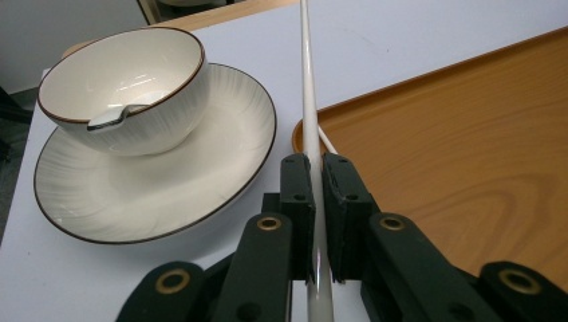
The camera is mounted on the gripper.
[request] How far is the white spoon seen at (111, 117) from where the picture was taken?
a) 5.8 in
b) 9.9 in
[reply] a
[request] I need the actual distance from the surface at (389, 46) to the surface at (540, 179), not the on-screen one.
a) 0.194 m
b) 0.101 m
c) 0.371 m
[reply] a
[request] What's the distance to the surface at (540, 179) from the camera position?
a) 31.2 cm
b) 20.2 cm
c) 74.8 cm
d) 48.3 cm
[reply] b
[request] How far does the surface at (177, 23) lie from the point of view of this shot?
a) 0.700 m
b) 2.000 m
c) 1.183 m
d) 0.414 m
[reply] d
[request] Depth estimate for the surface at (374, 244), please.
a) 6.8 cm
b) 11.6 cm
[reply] a
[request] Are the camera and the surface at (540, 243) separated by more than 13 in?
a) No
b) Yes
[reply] a
